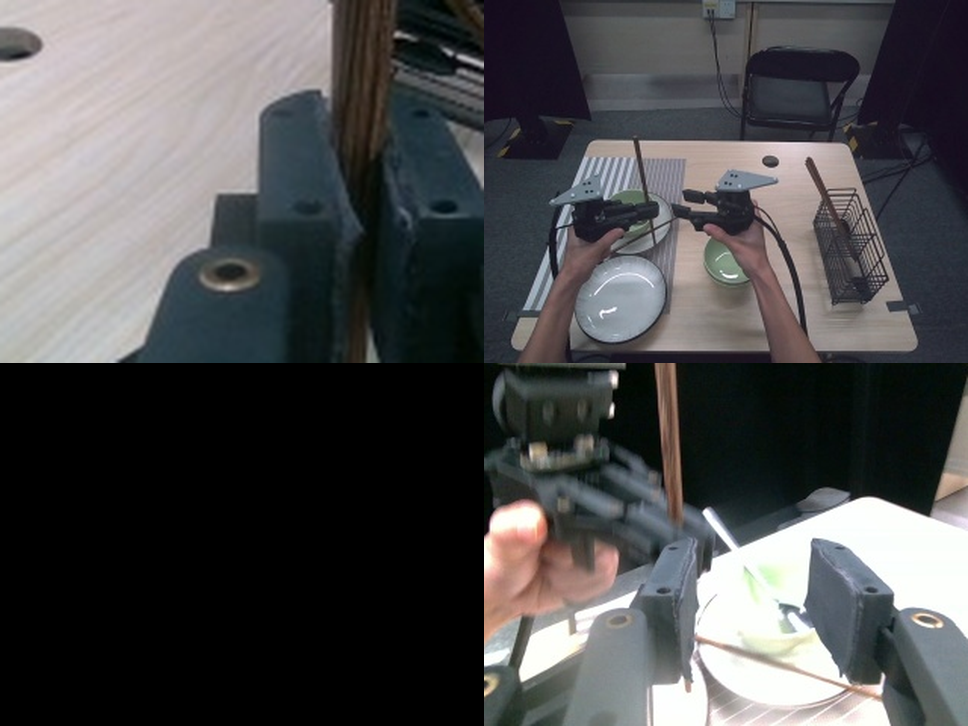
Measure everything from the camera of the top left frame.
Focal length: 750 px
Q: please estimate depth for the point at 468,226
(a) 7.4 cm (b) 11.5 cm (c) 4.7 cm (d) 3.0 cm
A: a
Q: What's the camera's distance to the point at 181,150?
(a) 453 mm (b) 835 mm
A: a
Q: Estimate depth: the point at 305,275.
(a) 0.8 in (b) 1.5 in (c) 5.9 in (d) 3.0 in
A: d
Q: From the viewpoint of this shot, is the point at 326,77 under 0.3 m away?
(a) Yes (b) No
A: b
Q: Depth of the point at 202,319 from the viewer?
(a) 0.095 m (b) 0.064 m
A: b
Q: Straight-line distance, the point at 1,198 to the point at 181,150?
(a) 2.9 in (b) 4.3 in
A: b
